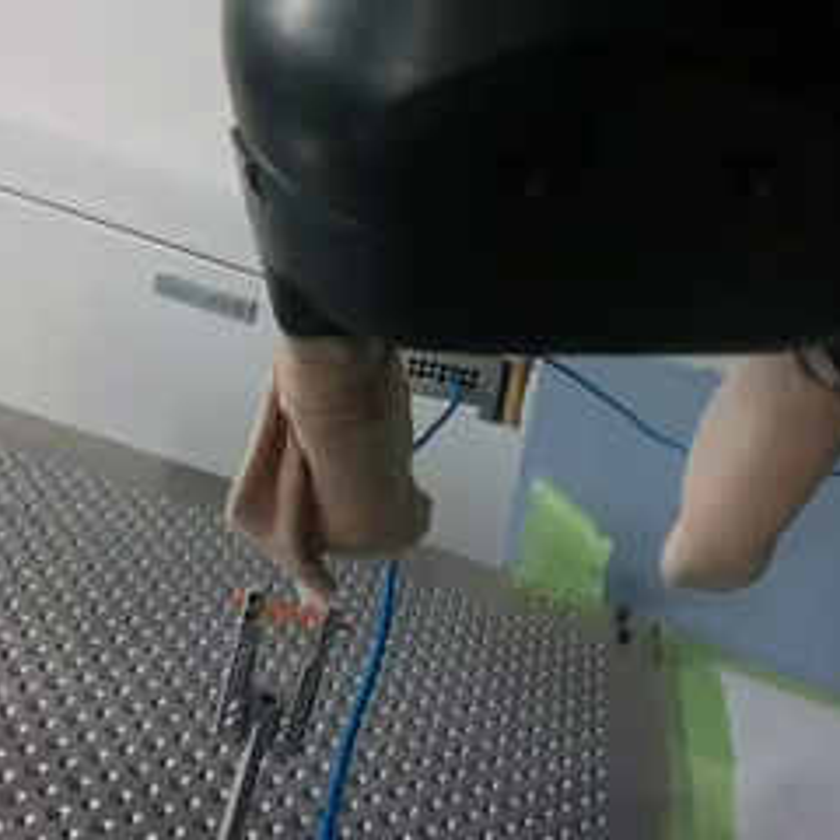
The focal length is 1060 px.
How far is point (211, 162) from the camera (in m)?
1.37
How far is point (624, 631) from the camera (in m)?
0.78
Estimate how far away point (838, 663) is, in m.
0.84
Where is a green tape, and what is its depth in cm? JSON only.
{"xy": [568, 547], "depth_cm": 83.7}
